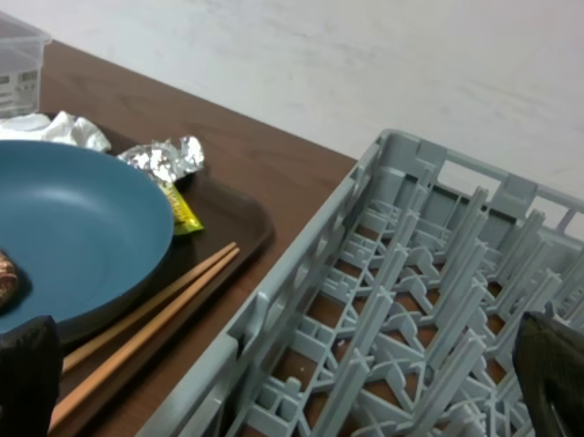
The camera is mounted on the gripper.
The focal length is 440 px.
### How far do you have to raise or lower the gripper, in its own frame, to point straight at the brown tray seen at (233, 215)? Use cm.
down 12.9cm

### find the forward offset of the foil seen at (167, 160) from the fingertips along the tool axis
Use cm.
33.8cm

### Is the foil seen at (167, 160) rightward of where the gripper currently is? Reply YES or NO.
NO

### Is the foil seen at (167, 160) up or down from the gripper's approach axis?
down

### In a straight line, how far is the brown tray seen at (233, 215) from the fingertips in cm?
34.0cm

